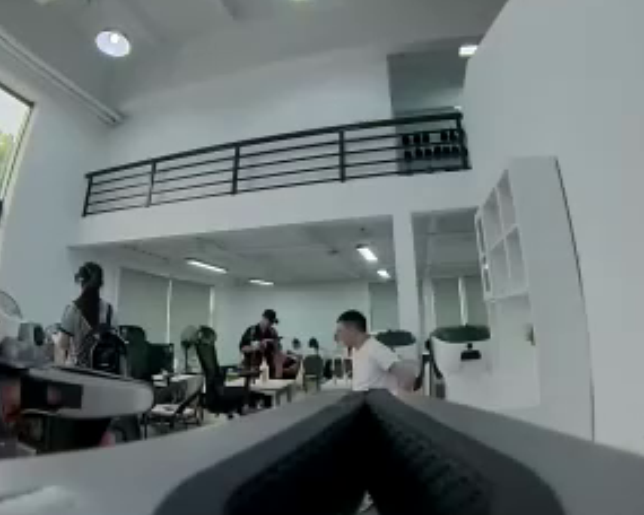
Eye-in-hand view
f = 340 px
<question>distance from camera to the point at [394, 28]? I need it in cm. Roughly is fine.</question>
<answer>430 cm or so.</answer>
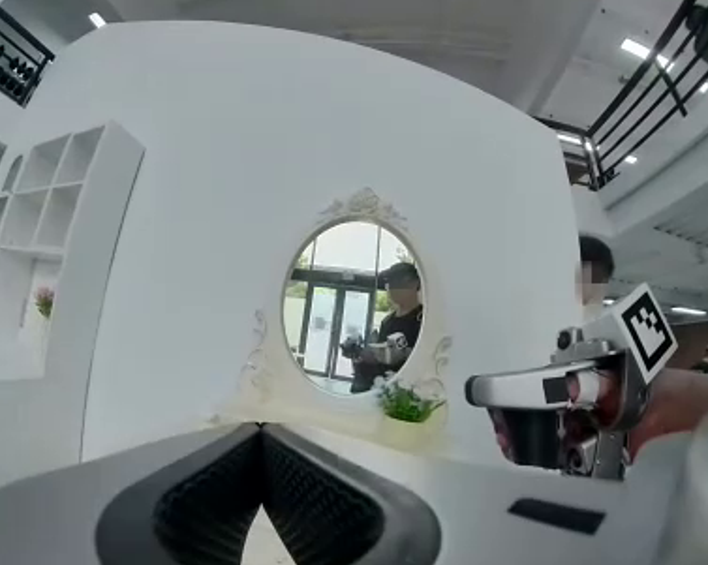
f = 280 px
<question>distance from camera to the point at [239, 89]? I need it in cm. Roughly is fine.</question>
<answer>115 cm or so.</answer>
